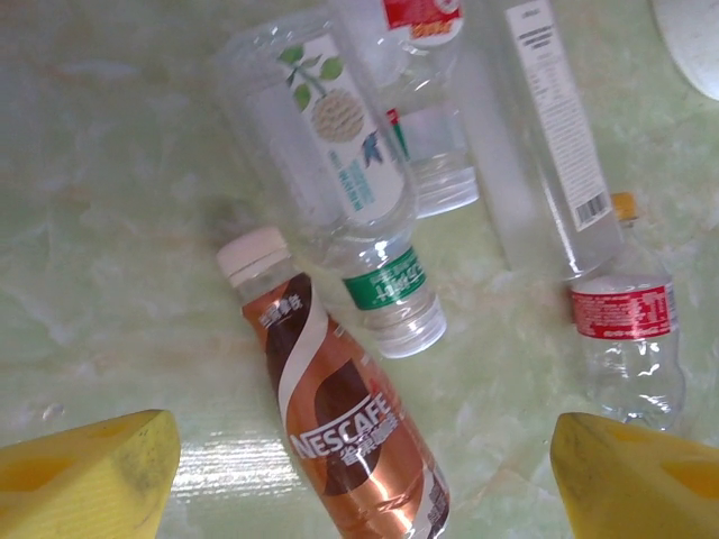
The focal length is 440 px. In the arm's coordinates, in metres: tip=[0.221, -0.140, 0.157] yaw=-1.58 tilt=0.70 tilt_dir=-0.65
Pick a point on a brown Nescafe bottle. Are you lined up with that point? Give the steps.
Brown Nescafe bottle: at (354, 431)
Going straight down, the gripper lands at: (238, 335)
Offset right in the image: about 0.038 m
Offset up in the image: about -0.038 m
Image right, in the arm's axes = (cos(yaw), sin(yaw)) = (cos(-1.58), sin(-1.58)) = (-0.009, -1.000)
Image up, in the arm's axes = (-sin(yaw), cos(yaw)) = (1.000, -0.009)
Move = offset right * image right + offset up * image up = 0.038 * (-0.009, -1.000) + (-0.038) * (1.000, -0.009) = (-0.038, -0.038) m
Goal = tip + move = (0.221, -0.140) + (-0.038, -0.038) = (0.183, -0.178) m
Length of the move = sqrt((-0.038)^2 + (-0.038)^2) = 0.054 m
Lined up (within 0.02 m)? 0.054 >= 0.02, so no
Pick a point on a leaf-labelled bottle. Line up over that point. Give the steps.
Leaf-labelled bottle: at (327, 125)
Going straight down, the gripper lands at: (238, 335)
Offset right in the image: about 0.022 m
Offset up in the image: about 0.091 m
Image right, in the arm's axes = (cos(yaw), sin(yaw)) = (cos(-1.58), sin(-1.58)) = (-0.009, -1.000)
Image up, in the arm's axes = (-sin(yaw), cos(yaw)) = (1.000, -0.009)
Move = offset right * image right + offset up * image up = 0.022 * (-0.009, -1.000) + 0.091 * (1.000, -0.009) = (0.091, -0.023) m
Goal = tip + move = (0.221, -0.140) + (0.091, -0.023) = (0.312, -0.163) m
Length of the move = sqrt(0.091^2 + (-0.023)^2) = 0.094 m
Lined up to begin with (within 0.02 m)? 0.094 >= 0.02, so no
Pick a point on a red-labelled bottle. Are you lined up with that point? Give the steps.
Red-labelled bottle: at (626, 330)
Going straight down, the gripper lands at: (238, 335)
Offset right in the image: about 0.234 m
Offset up in the image: about -0.003 m
Image right, in the arm's axes = (cos(yaw), sin(yaw)) = (cos(-1.58), sin(-1.58)) = (-0.009, -1.000)
Image up, in the arm's axes = (-sin(yaw), cos(yaw)) = (1.000, -0.009)
Move = offset right * image right + offset up * image up = 0.234 * (-0.009, -1.000) + (-0.003) * (1.000, -0.009) = (-0.005, -0.234) m
Goal = tip + move = (0.221, -0.140) + (-0.005, -0.234) = (0.216, -0.374) m
Length of the move = sqrt((-0.005)^2 + (-0.234)^2) = 0.234 m
Lined up (within 0.02 m)? 0.234 >= 0.02, so no
